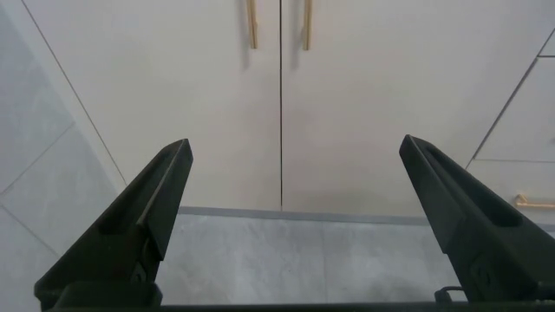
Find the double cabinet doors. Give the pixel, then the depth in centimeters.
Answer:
(280, 95), 47.8 centimeters

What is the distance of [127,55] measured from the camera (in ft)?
1.425

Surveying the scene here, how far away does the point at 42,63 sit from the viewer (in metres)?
0.448

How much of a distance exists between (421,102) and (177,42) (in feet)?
1.328

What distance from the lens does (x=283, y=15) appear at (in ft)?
1.274

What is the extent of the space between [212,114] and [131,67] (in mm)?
145

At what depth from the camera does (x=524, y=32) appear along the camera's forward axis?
1.304 ft

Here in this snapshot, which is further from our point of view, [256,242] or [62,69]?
[256,242]

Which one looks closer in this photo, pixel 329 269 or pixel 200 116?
pixel 200 116

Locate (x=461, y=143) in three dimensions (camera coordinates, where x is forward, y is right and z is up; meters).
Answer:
(0.540, 0.358, 0.033)

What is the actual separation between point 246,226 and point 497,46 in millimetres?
637

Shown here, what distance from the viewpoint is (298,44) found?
417mm

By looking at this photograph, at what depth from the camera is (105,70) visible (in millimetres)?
453

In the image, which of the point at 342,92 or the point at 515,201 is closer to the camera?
the point at 342,92

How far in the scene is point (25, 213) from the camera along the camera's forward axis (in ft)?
1.432

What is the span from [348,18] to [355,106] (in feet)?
0.483

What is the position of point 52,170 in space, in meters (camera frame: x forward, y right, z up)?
(0.477, -0.374, -0.016)

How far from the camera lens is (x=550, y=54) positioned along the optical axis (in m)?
0.420
